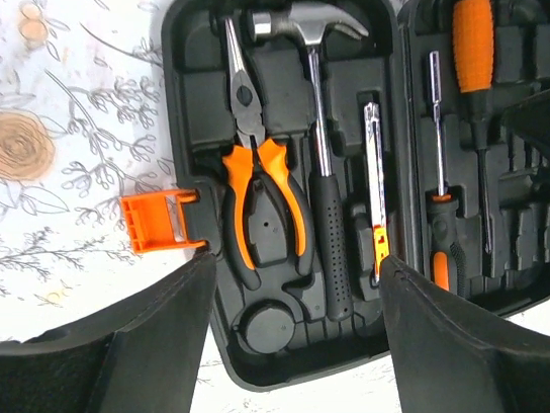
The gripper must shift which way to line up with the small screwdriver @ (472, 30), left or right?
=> Right.
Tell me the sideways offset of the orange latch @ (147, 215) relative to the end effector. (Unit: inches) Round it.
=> Maybe 4 inches to the left.
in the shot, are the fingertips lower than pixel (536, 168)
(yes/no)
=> Yes.
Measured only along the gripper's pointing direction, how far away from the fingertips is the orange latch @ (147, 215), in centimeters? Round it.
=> That'd be 7 centimeters.
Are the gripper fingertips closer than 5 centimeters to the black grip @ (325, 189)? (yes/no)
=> No.
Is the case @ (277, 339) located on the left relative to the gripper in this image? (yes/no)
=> Yes.
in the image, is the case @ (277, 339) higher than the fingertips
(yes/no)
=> No.
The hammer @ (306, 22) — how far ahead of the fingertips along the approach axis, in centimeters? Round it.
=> The hammer @ (306, 22) is 15 centimeters ahead.
